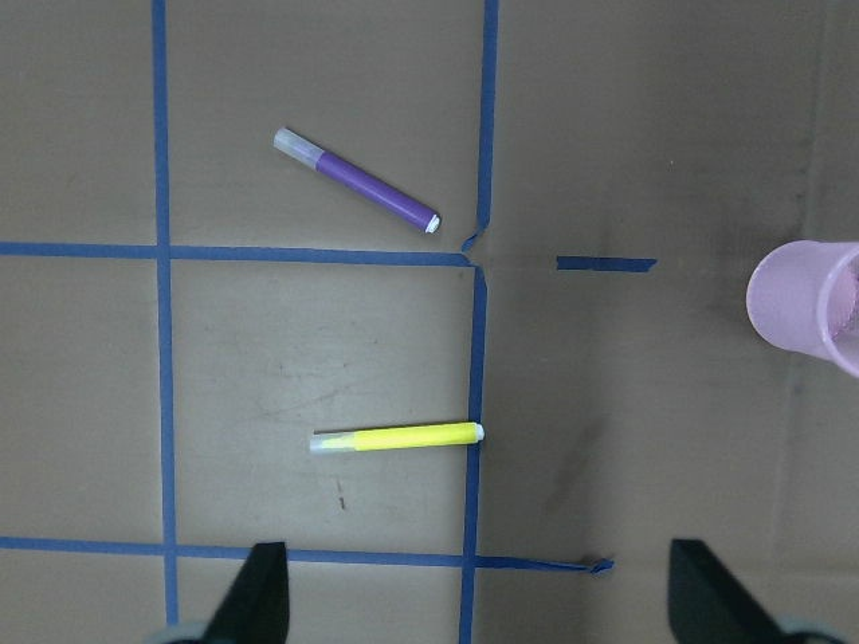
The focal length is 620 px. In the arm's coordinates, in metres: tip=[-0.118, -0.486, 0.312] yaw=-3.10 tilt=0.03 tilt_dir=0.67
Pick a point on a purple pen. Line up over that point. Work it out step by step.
Purple pen: pixel (290, 144)
Where the gripper would land: (458, 349)
Offset right in the image ≈ -0.122 m
Offset up in the image ≈ 0.154 m
Image right, in the arm's axes = (cos(yaw), sin(yaw)) = (cos(-3.10), sin(-3.10)) = (-0.999, -0.042)
Image up, in the arm's axes = (-sin(yaw), cos(yaw)) = (0.042, -0.999)
Move = offset right × image right + offset up × image up = -0.122 × (-0.999, -0.042) + 0.154 × (0.042, -0.999) = (0.128, -0.149) m
New position = tip + move = (-0.118, -0.486) + (0.128, -0.149) = (0.010, -0.635) m
Length of the move = √(0.128² + (-0.149)²) = 0.196 m
Already lined up (within 0.02 m)? 0.196 ≥ 0.02, so no
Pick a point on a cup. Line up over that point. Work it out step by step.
Cup: pixel (803, 287)
Where the gripper would land: (458, 349)
Offset right in the image ≈ 0.214 m
Offset up in the image ≈ 0.050 m
Image right, in the arm's axes = (cos(yaw), sin(yaw)) = (cos(-3.10), sin(-3.10)) = (-0.999, -0.042)
Image up, in the arm's axes = (-sin(yaw), cos(yaw)) = (0.042, -0.999)
Move = offset right × image right + offset up × image up = 0.214 × (-0.999, -0.042) + 0.050 × (0.042, -0.999) = (-0.212, -0.059) m
New position = tip + move = (-0.118, -0.486) + (-0.212, -0.059) = (-0.330, -0.545) m
Length of the move = √((-0.212)² + (-0.059)²) = 0.220 m
Already lined up (within 0.02 m)? 0.220 ≥ 0.02, so no
